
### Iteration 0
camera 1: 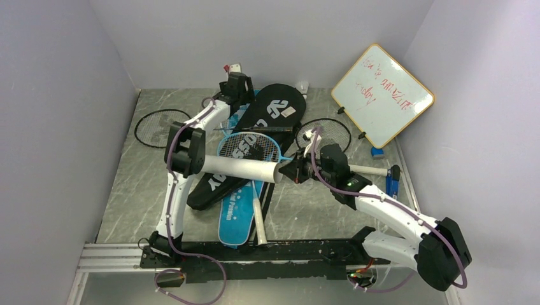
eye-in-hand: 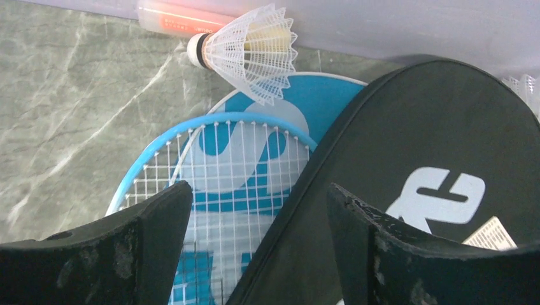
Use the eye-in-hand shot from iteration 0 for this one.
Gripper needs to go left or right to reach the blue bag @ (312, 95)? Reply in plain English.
Right, no doubt.

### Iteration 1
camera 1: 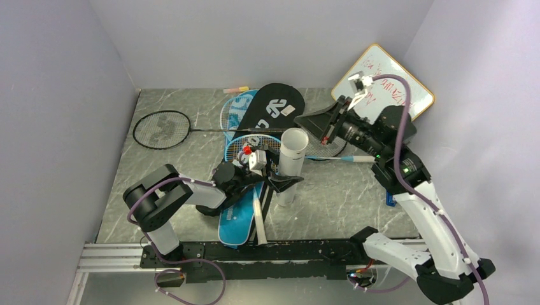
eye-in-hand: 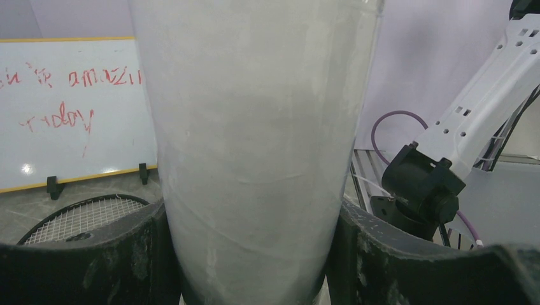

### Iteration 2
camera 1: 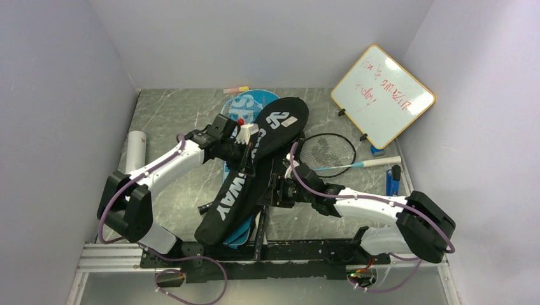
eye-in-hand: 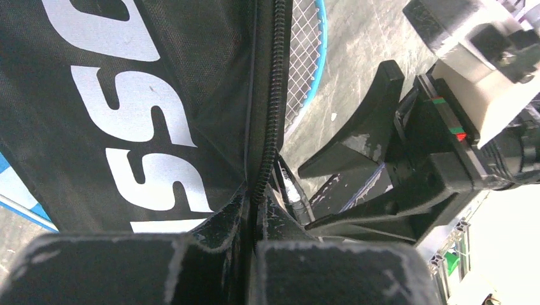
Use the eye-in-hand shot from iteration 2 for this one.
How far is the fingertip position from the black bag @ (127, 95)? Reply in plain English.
The black bag @ (127, 95) is 12.5 centimeters away.
